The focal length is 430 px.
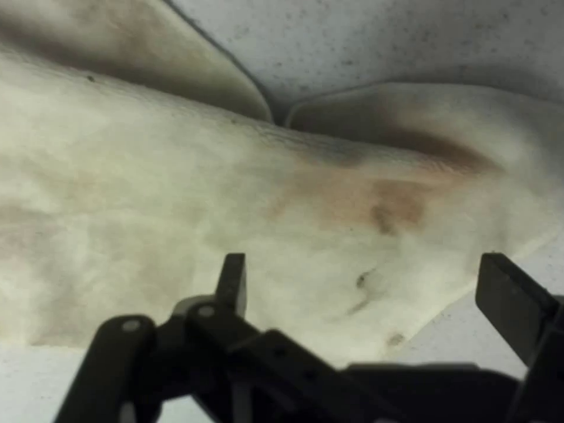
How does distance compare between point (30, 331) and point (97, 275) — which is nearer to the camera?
point (97, 275)

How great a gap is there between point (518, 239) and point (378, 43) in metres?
0.138

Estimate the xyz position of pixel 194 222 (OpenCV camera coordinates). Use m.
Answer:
(-0.048, 0.006, 0.234)

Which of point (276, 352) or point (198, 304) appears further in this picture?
point (198, 304)

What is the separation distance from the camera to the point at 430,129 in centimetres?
20.1

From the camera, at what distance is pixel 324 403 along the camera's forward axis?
7.6cm

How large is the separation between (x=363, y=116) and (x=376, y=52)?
0.093 ft

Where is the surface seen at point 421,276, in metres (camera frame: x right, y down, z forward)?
(0.088, 0.041, 0.273)

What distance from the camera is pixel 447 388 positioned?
9.0 cm

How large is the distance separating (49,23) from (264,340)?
151mm

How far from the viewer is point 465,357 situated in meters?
0.340

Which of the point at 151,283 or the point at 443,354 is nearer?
the point at 151,283

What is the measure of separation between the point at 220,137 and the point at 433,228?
13.1cm

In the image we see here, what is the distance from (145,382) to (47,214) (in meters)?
0.157

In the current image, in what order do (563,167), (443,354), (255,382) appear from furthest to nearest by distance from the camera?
(443,354) > (563,167) > (255,382)

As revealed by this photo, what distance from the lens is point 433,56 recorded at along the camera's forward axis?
18.3cm

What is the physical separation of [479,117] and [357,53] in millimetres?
65

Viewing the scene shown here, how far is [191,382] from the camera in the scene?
11.6 cm

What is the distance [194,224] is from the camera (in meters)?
0.235

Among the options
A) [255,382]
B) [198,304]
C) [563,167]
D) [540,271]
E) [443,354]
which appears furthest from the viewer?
[443,354]

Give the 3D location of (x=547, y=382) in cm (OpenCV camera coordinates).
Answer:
(5.0, 3.2, 8.2)

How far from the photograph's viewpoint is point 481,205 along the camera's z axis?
0.742ft

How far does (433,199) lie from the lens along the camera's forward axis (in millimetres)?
224
